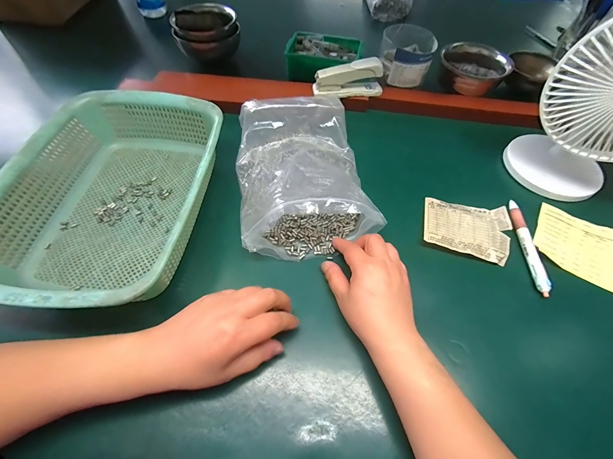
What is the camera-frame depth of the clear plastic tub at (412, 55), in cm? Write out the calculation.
Edges: (408, 24), (408, 88)
True size across the view ≈ 12.2 cm
Size in pixels = 88 - 24 = 64 px
Focal length ≈ 280 px
Distance = focal length * true size / size in pixels = 280 * 12.2 / 64 = 53.4 cm
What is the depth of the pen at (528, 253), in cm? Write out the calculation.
Edges: (509, 201), (548, 297)
True size across the view ≈ 13.7 cm
Size in pixels = sqrt((548 - 509)^2 + (297 - 201)^2) = 104 px
Distance = focal length * true size / size in pixels = 280 * 13.7 / 104 = 36.9 cm
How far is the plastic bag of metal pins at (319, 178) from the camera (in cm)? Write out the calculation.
Edges: (301, 96), (300, 261)
True size across the view ≈ 22.7 cm
Size in pixels = sqrt((301 - 300)^2 + (261 - 96)^2) = 165 px
Distance = focal length * true size / size in pixels = 280 * 22.7 / 165 = 38.5 cm
